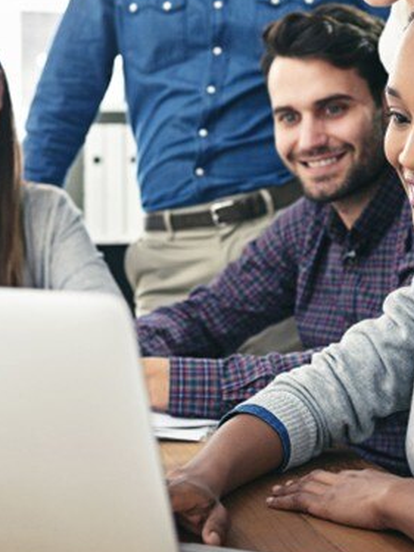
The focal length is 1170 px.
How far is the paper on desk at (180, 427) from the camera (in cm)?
147.1
